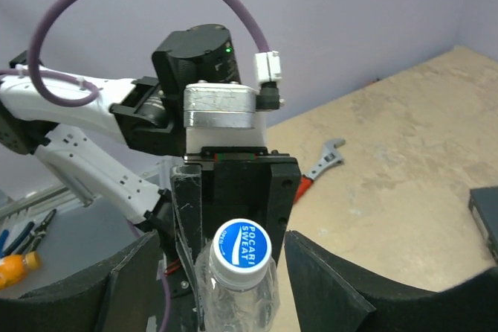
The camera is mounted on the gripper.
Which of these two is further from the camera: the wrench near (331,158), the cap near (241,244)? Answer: For the wrench near (331,158) versus the cap near (241,244), the deeper object is the wrench.
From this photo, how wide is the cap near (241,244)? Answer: Measured across, the cap near (241,244) comes to 29 millimeters.
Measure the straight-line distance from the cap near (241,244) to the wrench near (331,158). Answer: Measured point to point, the cap near (241,244) and the wrench near (331,158) are 560 millimeters apart.
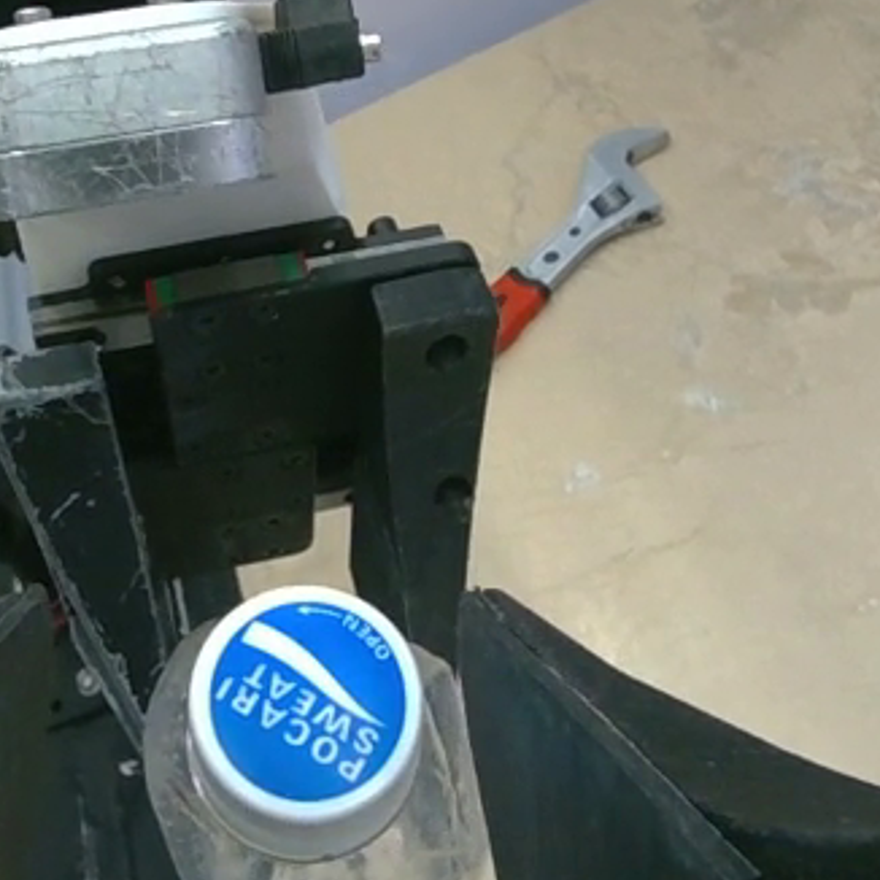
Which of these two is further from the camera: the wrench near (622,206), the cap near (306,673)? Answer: For the wrench near (622,206) versus the cap near (306,673), the deeper object is the wrench.
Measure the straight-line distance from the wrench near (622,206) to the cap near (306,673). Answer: Measured point to point, the wrench near (622,206) and the cap near (306,673) are 559 millimeters apart.
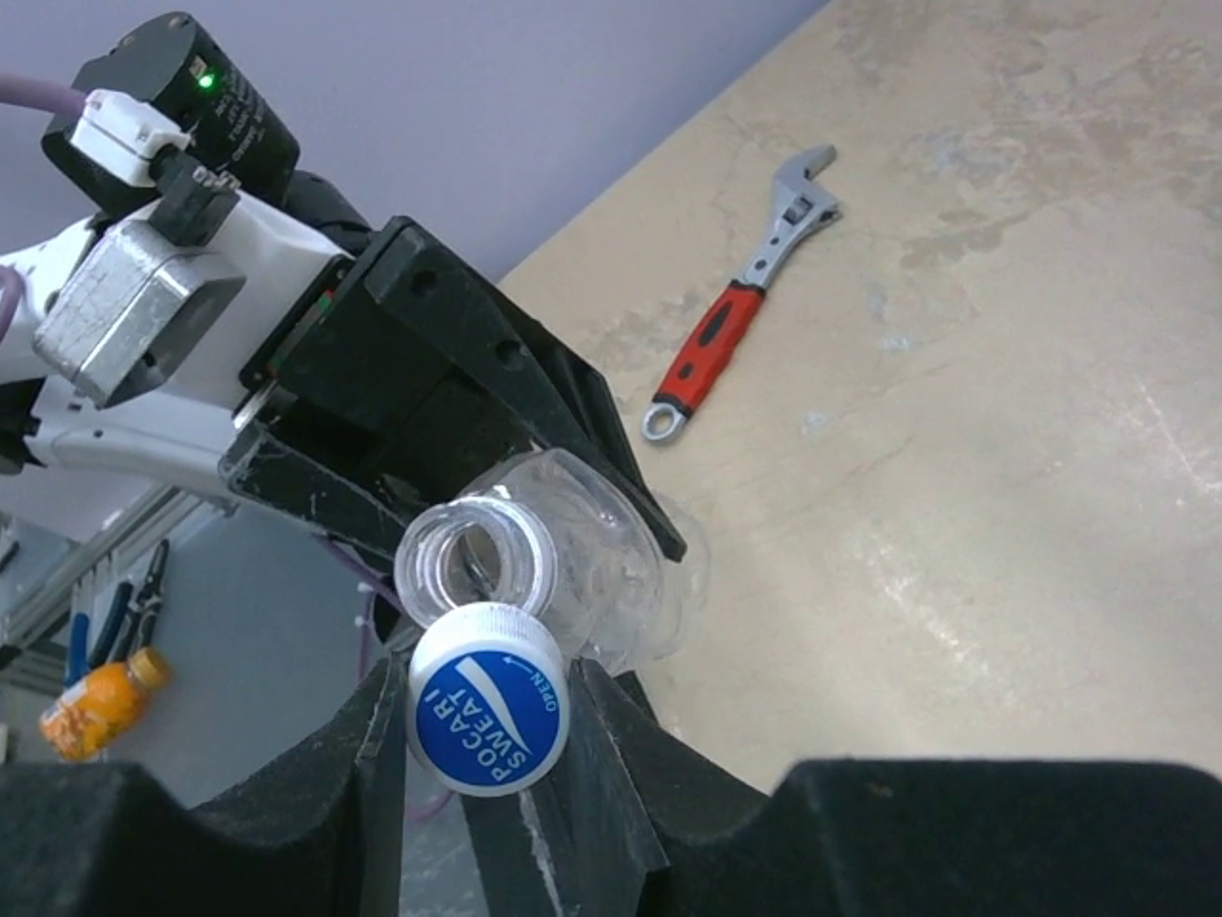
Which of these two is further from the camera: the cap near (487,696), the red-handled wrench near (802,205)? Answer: For the cap near (487,696) versus the red-handled wrench near (802,205), the deeper object is the red-handled wrench.
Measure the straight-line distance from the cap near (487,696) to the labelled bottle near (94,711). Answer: Measured point to point, the cap near (487,696) and the labelled bottle near (94,711) are 789 millimeters apart.
